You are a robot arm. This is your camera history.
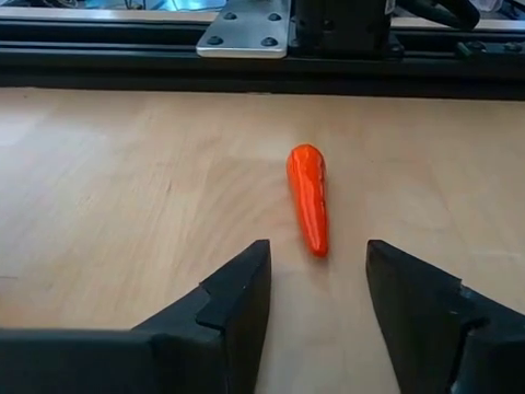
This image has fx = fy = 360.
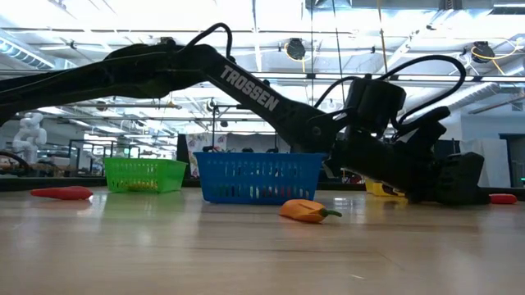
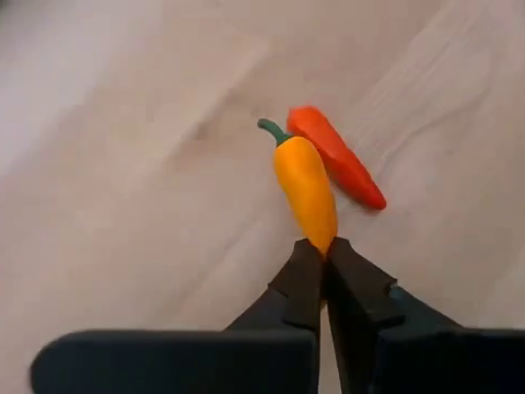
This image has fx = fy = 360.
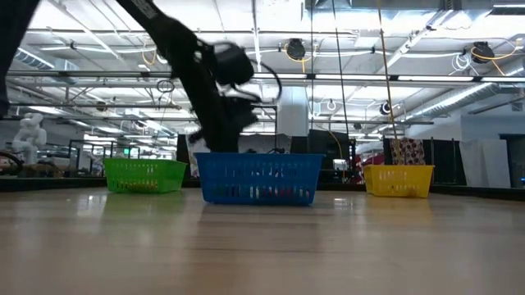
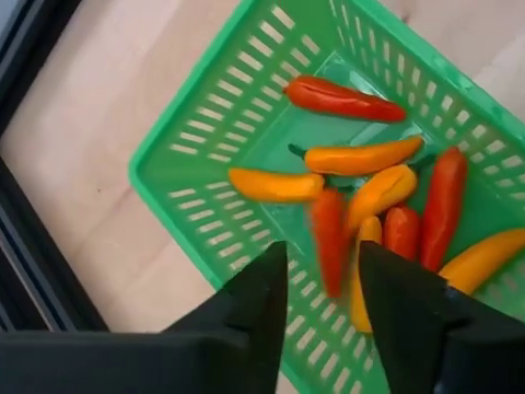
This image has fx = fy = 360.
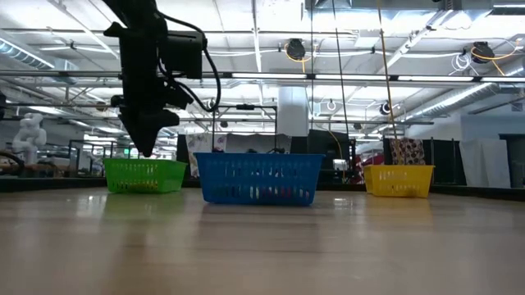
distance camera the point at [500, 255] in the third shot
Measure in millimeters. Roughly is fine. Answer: 127 millimetres.
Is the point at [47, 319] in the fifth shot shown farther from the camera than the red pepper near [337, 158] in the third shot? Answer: Yes.
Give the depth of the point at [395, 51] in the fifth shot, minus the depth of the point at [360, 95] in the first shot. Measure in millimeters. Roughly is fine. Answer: -83 millimetres.
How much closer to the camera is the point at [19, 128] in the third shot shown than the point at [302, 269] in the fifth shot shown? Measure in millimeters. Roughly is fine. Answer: 27 millimetres.
